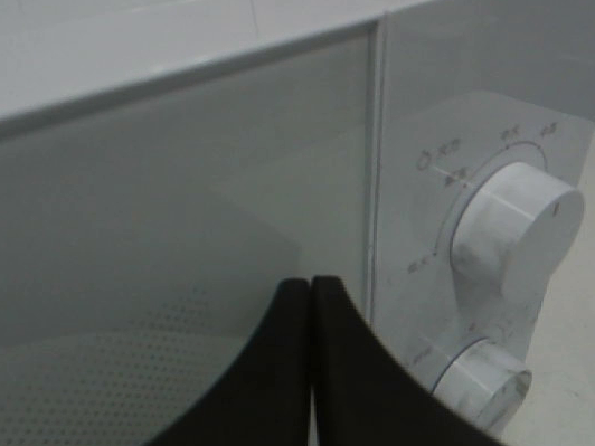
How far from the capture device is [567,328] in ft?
1.17

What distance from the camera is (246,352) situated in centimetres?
8.8

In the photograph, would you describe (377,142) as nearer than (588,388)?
Yes

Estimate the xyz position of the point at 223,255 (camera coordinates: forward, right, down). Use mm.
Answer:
(104, -14, 6)

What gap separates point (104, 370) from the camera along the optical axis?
0.10 m

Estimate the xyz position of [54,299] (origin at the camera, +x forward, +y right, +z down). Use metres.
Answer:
(0.088, -0.038, 0.012)

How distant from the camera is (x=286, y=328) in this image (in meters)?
0.10

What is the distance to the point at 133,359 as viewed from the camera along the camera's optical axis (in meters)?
0.10

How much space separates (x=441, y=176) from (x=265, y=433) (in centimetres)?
8.1

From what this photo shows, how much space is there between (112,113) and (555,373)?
32.4 centimetres

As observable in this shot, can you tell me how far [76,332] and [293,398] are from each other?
0.133 ft

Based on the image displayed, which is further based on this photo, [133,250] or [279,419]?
[133,250]

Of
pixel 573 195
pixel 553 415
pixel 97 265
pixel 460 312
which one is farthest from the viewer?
pixel 553 415

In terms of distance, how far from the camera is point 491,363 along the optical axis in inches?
7.25

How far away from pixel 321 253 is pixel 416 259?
0.107ft

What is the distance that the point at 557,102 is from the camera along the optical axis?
0.14m

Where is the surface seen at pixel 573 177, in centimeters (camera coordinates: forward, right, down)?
(17.1, 8.6, -1.4)

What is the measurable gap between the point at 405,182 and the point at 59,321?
7.4 cm

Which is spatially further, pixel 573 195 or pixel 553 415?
pixel 553 415

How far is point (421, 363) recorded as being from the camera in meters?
0.17

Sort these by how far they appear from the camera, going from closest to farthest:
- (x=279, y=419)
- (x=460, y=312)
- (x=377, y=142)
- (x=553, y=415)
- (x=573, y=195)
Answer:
(x=279, y=419) → (x=377, y=142) → (x=573, y=195) → (x=460, y=312) → (x=553, y=415)

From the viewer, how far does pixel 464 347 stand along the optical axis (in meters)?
0.19

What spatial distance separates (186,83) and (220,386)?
4.5cm
